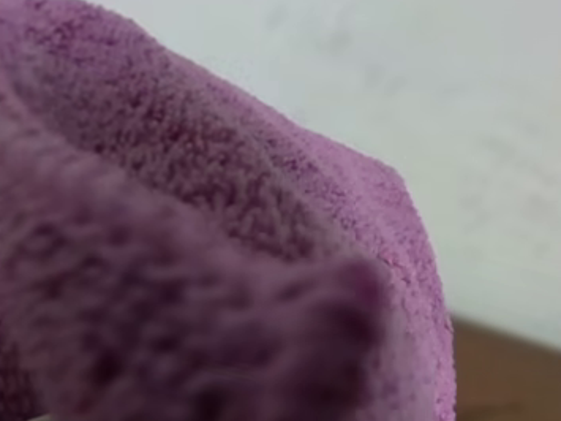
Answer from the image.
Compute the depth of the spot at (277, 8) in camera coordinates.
around 28.7 centimetres
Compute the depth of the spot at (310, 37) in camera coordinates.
around 29.5 centimetres
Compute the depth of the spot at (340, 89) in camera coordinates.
around 31.2 centimetres
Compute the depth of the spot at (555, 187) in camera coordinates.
around 34.8 centimetres
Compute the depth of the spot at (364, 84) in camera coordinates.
around 31.0 centimetres
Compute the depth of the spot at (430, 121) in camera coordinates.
around 32.1 centimetres
